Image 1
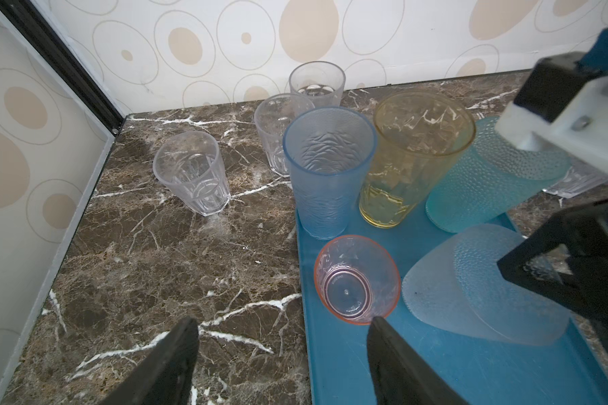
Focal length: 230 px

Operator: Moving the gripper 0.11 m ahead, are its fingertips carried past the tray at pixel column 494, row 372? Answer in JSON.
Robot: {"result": true}
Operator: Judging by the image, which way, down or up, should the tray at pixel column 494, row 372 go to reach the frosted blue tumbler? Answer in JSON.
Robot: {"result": "up"}
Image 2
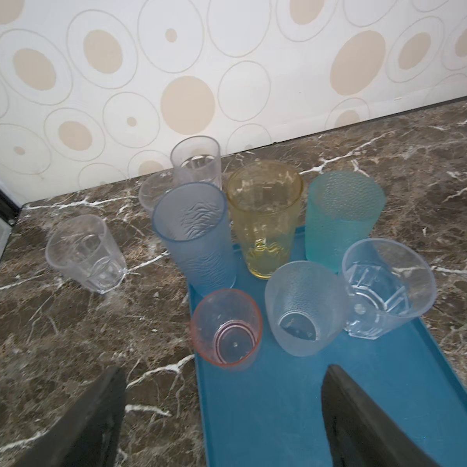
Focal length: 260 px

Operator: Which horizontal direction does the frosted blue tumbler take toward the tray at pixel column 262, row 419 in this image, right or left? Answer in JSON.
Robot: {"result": "right"}
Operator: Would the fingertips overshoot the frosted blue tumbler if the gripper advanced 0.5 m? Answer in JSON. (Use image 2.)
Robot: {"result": true}
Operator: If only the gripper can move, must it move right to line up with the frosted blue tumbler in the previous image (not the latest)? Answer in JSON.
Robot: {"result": true}
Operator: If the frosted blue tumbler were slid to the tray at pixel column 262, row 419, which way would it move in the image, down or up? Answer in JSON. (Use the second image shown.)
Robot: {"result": "down"}
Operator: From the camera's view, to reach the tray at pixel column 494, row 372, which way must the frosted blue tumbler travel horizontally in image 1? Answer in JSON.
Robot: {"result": "right"}
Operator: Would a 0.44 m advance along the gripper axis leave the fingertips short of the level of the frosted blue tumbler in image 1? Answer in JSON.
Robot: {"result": false}
